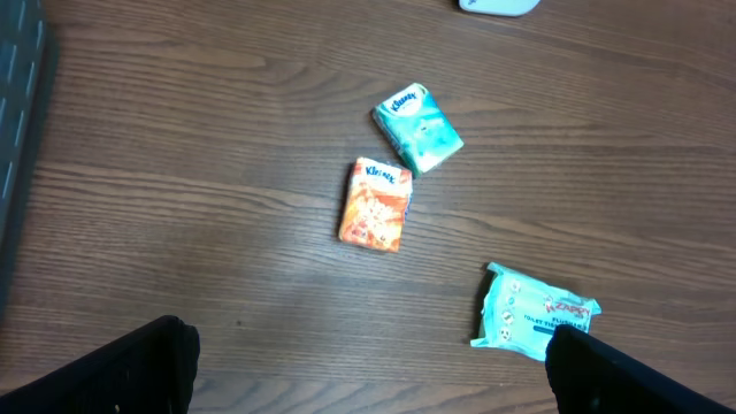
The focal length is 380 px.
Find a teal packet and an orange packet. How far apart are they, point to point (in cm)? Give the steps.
Teal packet: pixel (527, 306), depth ≈ 34.4 cm
Orange packet: pixel (380, 193), depth ≈ 31.8 cm
Gap in the image plane ≈ 17.1 cm
Depth gap = 34.4 − 31.8 = 2.6 cm
Distance = √(gap in the image plane² + depth gap²) = √(17.1² + 2.6²) = 17.3 cm
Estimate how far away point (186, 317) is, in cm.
30.1
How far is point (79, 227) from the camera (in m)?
0.292
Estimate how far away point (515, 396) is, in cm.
35.6
